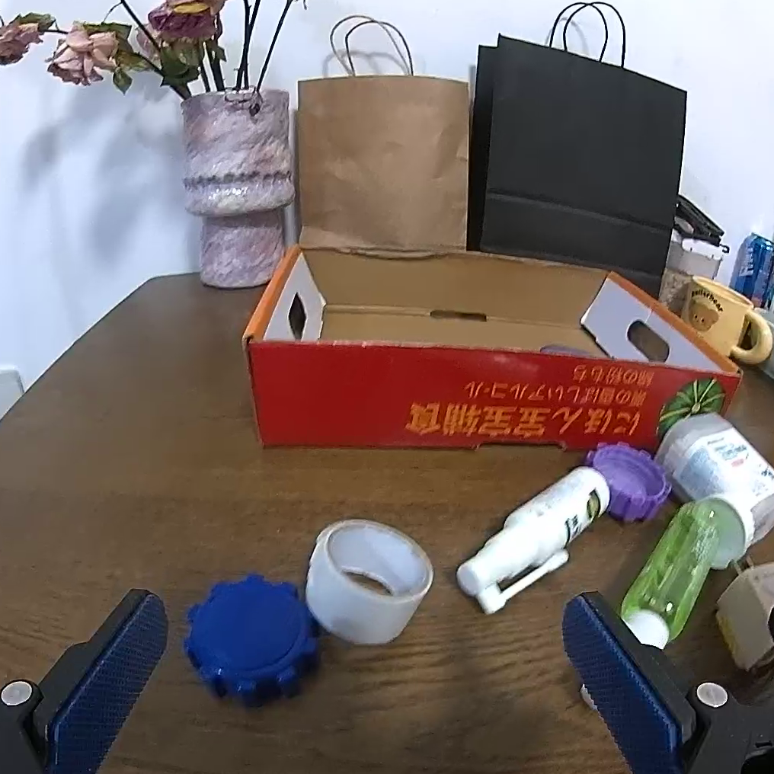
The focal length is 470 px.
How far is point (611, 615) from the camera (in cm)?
9.0
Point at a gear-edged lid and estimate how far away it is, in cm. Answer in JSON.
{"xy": [639, 486], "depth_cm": 23.3}
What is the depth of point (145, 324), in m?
0.44
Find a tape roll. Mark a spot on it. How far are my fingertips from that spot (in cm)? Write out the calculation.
Where the fingertips would meet: at (362, 578), depth ≈ 13.1 cm
Tape roll: at (356, 548), depth ≈ 18.8 cm
Ahead = object depth − fingertip depth = 18.8 − 13.1 = 5.7 cm
Right of the fingertips ≈ -0.3 cm
Down from the fingertips ≈ 0.3 cm
Total distance = √(ahead² + right² + down²) = √(5.7² + (-0.3)² + 0.3²) = 5.7 cm
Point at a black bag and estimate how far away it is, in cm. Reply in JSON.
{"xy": [576, 156], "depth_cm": 41.1}
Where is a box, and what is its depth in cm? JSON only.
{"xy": [368, 349], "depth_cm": 23.5}
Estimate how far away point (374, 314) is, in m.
0.45
